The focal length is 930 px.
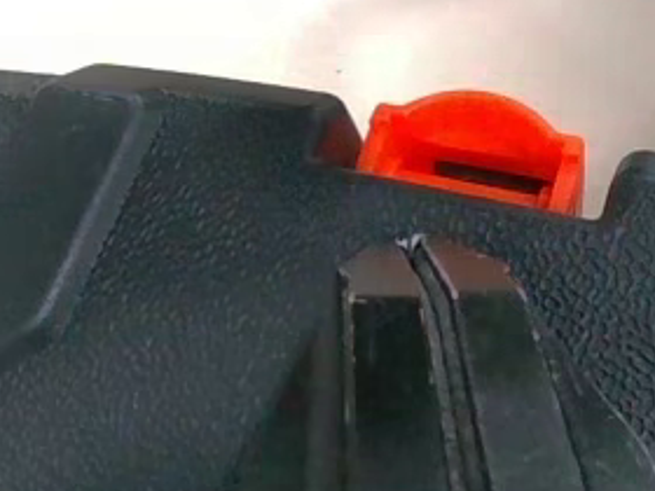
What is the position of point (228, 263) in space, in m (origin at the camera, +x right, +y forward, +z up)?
(-0.011, 0.110, -0.002)

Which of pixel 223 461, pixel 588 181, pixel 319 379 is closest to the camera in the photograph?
pixel 319 379

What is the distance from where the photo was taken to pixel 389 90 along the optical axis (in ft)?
0.590

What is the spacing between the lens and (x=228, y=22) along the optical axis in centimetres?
19.5

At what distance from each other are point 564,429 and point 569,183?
64mm

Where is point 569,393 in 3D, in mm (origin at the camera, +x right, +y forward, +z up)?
(20, 74, -12)

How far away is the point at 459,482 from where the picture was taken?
0.205ft

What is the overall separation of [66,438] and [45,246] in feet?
0.082

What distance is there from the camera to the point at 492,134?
0.129 m

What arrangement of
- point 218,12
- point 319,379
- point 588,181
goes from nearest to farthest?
1. point 319,379
2. point 588,181
3. point 218,12

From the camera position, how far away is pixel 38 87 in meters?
0.127

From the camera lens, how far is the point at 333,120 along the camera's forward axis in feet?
0.393

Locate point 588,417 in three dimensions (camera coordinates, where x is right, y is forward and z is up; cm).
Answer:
(2.0, 7.1, -1.3)

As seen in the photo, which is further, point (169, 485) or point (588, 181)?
point (588, 181)

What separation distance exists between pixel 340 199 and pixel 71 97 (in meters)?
0.041

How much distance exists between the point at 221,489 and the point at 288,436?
33mm

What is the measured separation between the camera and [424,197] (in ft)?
0.358

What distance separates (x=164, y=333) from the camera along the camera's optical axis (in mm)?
107

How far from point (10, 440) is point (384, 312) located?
51 millimetres

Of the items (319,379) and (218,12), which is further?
(218,12)

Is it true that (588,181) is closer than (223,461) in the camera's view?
No

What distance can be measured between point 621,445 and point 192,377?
2.02 inches

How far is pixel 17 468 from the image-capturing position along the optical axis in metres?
0.103
